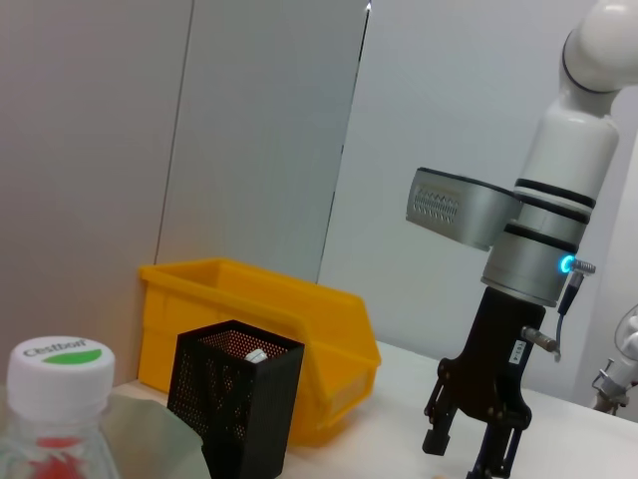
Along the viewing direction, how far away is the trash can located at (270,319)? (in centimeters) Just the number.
52.9

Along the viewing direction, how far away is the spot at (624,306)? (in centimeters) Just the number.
245.8

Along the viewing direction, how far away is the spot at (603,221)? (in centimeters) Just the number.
83.2

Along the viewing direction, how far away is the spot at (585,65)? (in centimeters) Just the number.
42.7

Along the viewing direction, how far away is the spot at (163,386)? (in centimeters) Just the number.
60.1

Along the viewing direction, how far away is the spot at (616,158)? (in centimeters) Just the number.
82.1

